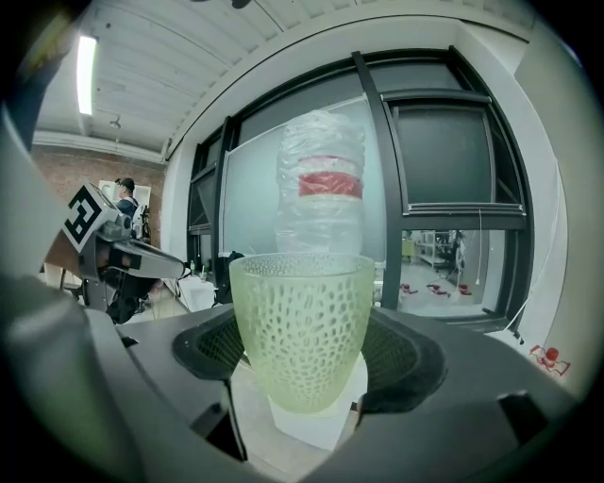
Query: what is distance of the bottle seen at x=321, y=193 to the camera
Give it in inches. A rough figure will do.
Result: Depth: 12 inches.
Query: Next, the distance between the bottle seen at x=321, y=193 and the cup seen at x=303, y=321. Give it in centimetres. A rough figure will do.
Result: 30 centimetres or so.
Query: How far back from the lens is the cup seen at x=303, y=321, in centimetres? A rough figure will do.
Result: That's 5 centimetres.
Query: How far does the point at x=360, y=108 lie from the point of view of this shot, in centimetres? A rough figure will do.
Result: 80 centimetres, roughly.
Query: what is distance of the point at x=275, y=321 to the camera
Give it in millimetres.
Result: The depth is 52 millimetres.
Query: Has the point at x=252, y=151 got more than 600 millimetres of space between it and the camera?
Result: yes
